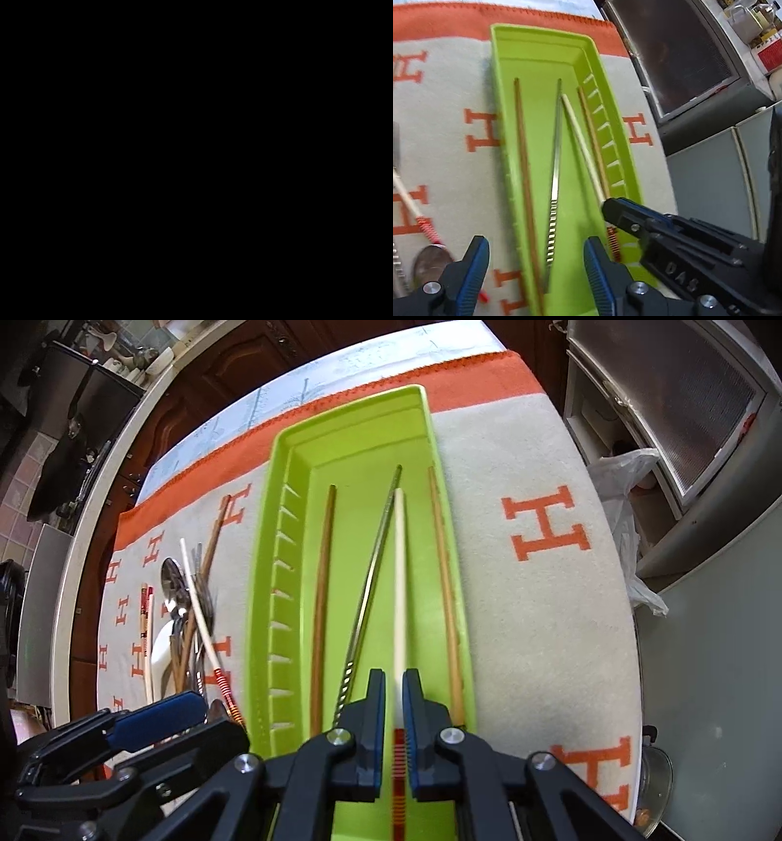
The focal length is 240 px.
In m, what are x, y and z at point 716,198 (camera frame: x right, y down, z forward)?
(0.331, 0.094, 0.548)

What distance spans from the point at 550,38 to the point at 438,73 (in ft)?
0.397

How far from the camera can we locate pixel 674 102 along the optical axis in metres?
0.646

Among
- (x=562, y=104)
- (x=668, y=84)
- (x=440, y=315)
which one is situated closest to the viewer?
(x=440, y=315)

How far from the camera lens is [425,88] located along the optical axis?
184mm

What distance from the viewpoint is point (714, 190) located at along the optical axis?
55.2cm

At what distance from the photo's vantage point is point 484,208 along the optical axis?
18.0 centimetres

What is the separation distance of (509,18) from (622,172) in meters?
0.231

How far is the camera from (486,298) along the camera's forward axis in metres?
0.155

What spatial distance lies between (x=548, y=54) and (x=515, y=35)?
0.156 ft

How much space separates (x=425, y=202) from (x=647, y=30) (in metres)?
0.762

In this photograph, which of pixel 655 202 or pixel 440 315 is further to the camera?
pixel 655 202

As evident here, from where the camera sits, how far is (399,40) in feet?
0.594

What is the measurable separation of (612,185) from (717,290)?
0.540ft

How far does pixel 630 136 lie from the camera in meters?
0.287

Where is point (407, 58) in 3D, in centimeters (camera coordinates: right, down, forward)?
(-17.4, -10.8, 18.1)

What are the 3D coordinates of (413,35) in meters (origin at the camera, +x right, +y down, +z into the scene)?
(-0.180, -0.143, 0.191)

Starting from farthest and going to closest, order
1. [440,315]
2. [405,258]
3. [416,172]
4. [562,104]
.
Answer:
1. [562,104]
2. [416,172]
3. [405,258]
4. [440,315]

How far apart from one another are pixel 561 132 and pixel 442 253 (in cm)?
15.5

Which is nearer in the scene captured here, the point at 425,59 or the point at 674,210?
the point at 425,59

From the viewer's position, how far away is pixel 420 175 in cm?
16.1

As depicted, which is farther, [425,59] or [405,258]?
[425,59]

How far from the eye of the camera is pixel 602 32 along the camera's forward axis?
33.3 centimetres
